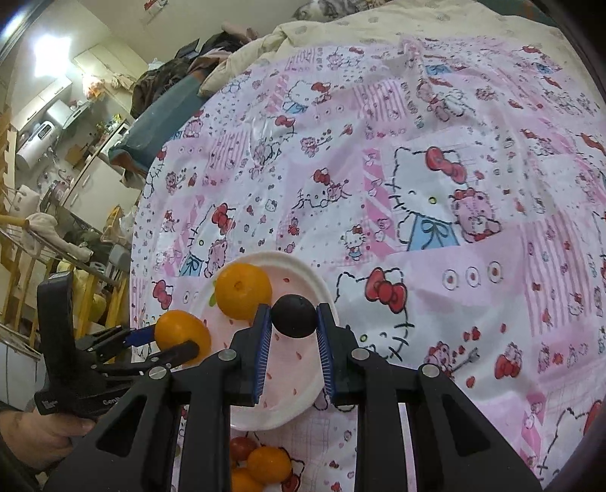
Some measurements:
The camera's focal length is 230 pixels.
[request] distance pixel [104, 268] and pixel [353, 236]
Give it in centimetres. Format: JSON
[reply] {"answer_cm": 236.7}
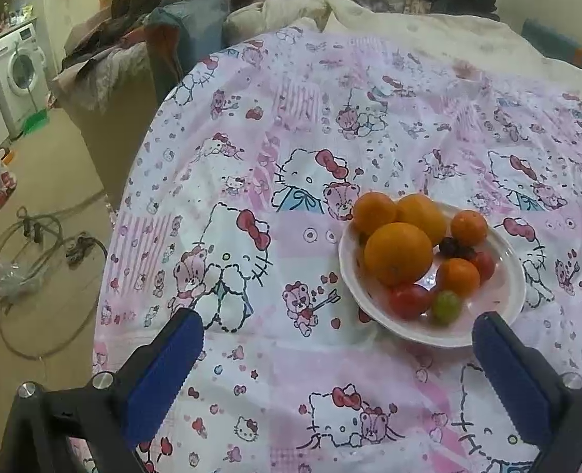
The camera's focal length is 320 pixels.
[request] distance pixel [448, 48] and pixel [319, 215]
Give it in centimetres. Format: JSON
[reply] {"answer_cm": 97.7}
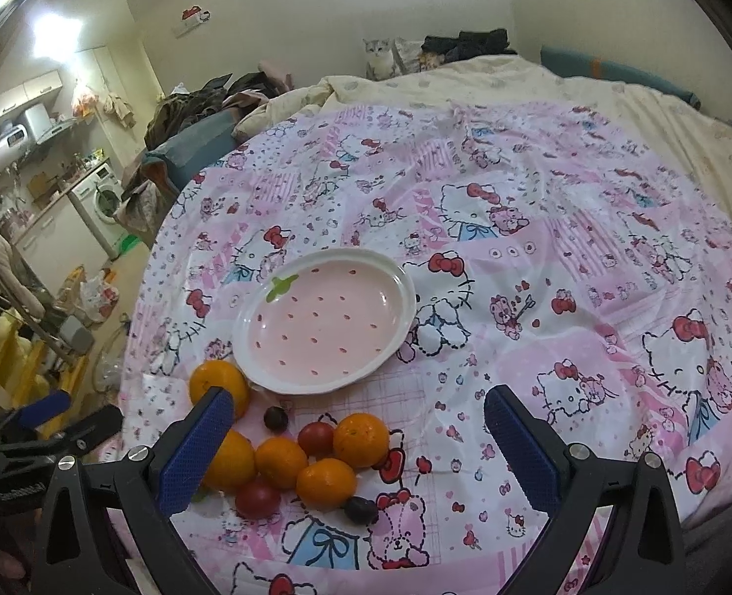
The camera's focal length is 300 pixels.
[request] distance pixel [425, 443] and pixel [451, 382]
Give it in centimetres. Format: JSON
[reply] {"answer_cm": 5.8}
